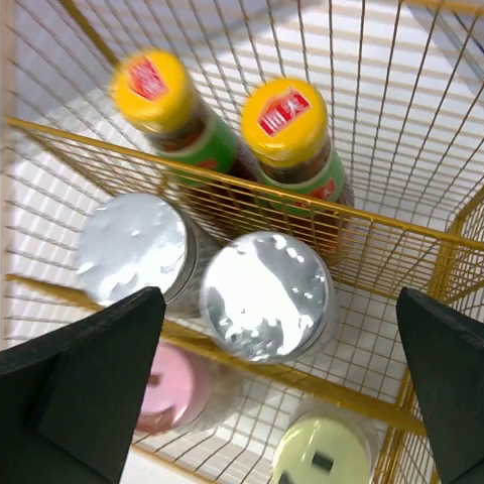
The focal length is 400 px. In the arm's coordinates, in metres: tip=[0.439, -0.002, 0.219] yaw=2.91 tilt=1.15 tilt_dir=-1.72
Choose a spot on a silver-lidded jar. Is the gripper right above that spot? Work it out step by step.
Silver-lidded jar: pixel (268, 303)
Going straight down, the gripper lands at: (287, 304)
Gap right in the image ≈ -0.008 m
Gap up in the image ≈ 0.000 m
Image right, in the arm's axes = (cos(yaw), sin(yaw)) = (cos(2.91), sin(2.91)) = (-0.973, 0.230)
Image up, in the arm's axes = (-sin(yaw), cos(yaw)) = (-0.230, -0.973)
Move = gap right × image right + gap up × image up = -0.008 × (-0.973, 0.230) + 0.000 × (-0.230, -0.973) = (0.008, -0.002) m
New position = tip + move = (0.439, -0.002) + (0.008, -0.002) = (0.447, -0.004) m
Length of the move = √(0.008² + (-0.002)²) = 0.008 m
Lined up (within 0.02 m)? 0.008 < 0.02, so yes
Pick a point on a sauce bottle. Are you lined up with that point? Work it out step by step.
Sauce bottle: pixel (284, 121)
Going straight down, the gripper lands at: (287, 304)
Gap right in the image ≈ 0.006 m
Gap up in the image ≈ 0.060 m
Image right, in the arm's axes = (cos(yaw), sin(yaw)) = (cos(2.91), sin(2.91)) = (-0.973, 0.230)
Image up, in the arm's axes = (-sin(yaw), cos(yaw)) = (-0.230, -0.973)
Move = gap right × image right + gap up × image up = 0.006 × (-0.973, 0.230) + 0.060 × (-0.230, -0.973) = (-0.020, -0.057) m
New position = tip + move = (0.439, -0.002) + (-0.020, -0.057) = (0.419, -0.059) m
Length of the move = √((-0.020)² + (-0.057)²) = 0.060 m
Lined up (within 0.02 m)? 0.060 ≥ 0.02, so no
